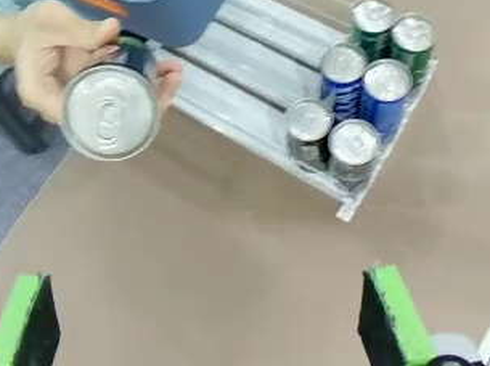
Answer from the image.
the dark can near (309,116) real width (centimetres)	4.4
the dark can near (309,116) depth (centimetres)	62.4
